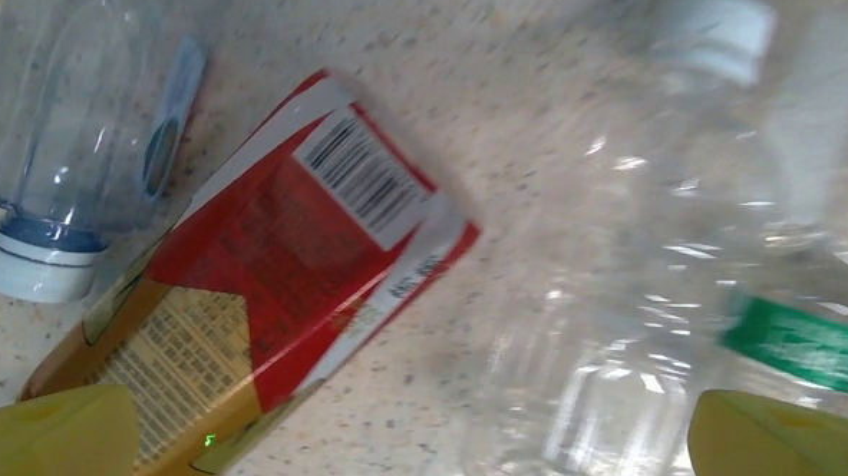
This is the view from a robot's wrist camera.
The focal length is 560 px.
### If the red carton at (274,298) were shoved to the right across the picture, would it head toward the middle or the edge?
the middle

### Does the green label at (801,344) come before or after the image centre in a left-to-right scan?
after

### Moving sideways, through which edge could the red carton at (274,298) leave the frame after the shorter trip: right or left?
left

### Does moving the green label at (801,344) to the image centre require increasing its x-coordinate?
no

